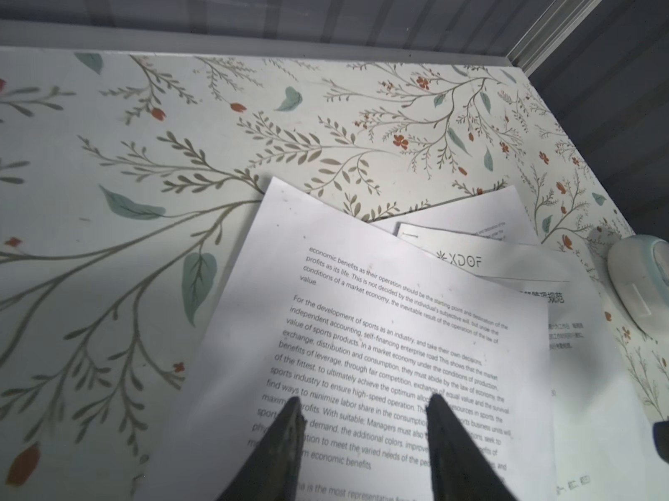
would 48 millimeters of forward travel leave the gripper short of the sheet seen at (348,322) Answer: yes
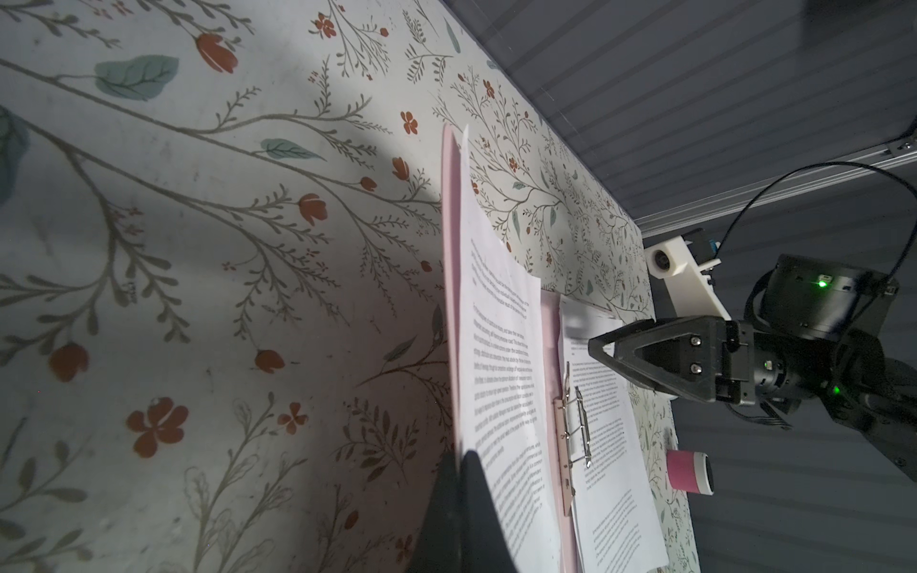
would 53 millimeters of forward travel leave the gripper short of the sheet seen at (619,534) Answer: yes
